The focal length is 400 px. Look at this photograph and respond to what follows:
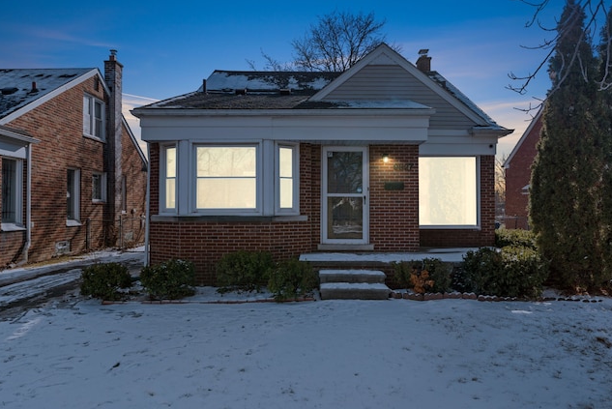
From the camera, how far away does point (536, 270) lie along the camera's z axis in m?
7.16

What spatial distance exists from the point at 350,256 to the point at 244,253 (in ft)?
7.20

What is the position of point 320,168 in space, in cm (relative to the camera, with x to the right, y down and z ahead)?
(33, -82, 927)

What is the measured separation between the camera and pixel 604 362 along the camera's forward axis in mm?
4573

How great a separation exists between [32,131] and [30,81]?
3.05 m

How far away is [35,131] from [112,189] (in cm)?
472

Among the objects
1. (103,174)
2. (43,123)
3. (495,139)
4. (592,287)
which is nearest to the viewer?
(592,287)

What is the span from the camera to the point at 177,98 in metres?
9.77

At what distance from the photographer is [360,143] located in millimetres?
9064

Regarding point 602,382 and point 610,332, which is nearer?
point 602,382

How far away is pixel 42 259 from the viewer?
1298 cm

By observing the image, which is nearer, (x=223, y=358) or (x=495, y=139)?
(x=223, y=358)

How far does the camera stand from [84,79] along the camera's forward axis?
15475 millimetres

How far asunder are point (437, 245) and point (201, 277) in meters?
6.13

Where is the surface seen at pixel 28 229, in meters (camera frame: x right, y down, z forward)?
(-8.48, 0.77, 12.31)

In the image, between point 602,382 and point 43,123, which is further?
point 43,123

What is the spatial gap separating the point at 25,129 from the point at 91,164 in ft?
12.3

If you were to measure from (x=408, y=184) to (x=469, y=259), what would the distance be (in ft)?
7.52

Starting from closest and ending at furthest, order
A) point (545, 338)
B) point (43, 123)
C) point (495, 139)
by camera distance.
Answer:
point (545, 338), point (495, 139), point (43, 123)

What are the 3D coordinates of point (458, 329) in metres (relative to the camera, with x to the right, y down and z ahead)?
(2.09, 1.71, 5.50)

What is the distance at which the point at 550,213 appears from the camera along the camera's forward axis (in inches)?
306

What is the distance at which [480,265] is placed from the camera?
729 centimetres

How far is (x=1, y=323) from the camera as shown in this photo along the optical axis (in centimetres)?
600
